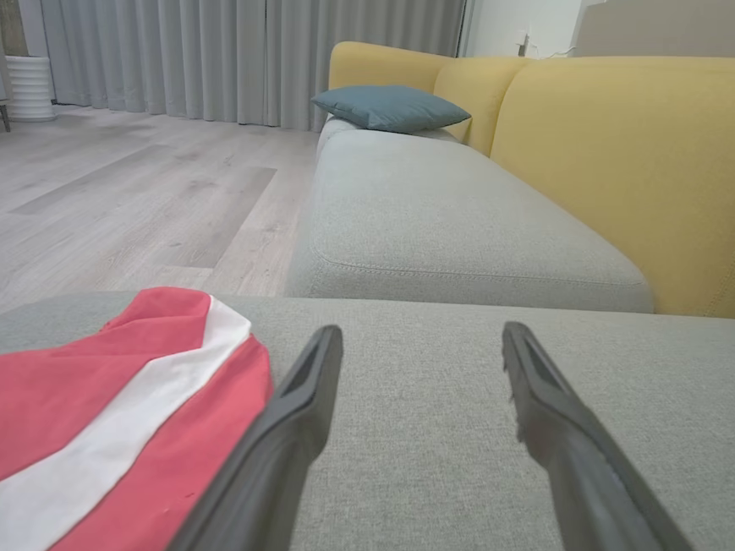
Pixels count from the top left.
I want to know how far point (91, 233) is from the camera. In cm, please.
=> Approximately 135.5cm.
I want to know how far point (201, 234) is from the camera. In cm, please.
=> Approximately 142.9cm.
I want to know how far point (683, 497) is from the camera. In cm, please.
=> Approximately 19.4cm.
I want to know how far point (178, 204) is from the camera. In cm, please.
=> Approximately 165.4cm.
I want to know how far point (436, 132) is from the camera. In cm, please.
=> Approximately 177.8cm.
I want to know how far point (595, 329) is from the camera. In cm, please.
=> Approximately 36.8cm.
